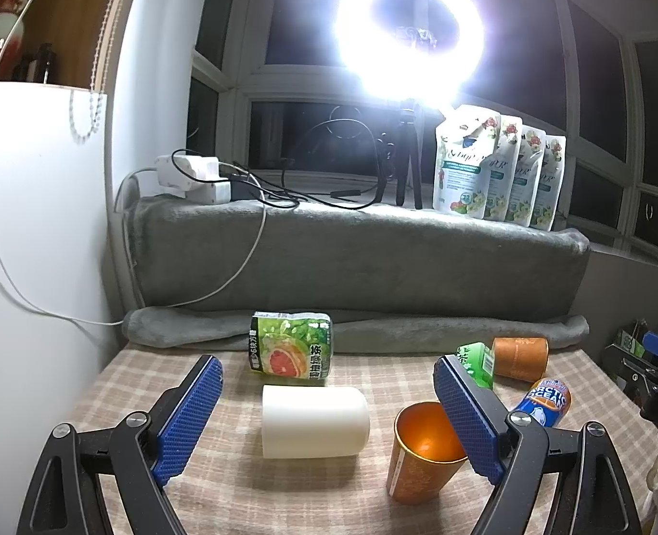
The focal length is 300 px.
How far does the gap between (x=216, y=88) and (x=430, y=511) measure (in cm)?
119.6

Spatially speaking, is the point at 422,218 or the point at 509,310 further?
the point at 509,310

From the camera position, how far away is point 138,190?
17.99 inches

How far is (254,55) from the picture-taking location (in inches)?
35.55

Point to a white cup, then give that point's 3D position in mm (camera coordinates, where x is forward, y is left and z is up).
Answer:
[315,422], at (231, 12, -133)

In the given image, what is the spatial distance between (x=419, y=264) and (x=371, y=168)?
836 mm

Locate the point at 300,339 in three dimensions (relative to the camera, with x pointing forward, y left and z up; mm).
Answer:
(333, 33, -82)

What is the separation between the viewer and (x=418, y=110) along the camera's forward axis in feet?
1.51

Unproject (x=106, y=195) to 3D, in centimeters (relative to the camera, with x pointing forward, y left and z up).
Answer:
(37.5, 36.4, 12.2)

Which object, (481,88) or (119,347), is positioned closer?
(119,347)

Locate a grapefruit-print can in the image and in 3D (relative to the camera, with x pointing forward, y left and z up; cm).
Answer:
(293, 354), at (32.9, 4.0, -10.0)

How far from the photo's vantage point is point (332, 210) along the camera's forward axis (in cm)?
41.4

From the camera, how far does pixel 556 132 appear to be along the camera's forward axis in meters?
1.07

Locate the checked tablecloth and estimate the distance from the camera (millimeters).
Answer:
(286,511), 192 millimeters

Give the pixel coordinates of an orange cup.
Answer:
(419,453)

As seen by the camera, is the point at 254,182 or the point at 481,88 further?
the point at 481,88

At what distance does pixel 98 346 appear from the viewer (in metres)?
0.36

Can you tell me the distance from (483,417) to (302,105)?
1196mm

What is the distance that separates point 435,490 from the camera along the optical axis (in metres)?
0.19

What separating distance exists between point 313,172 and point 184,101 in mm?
657

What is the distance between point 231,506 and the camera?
18.6 centimetres
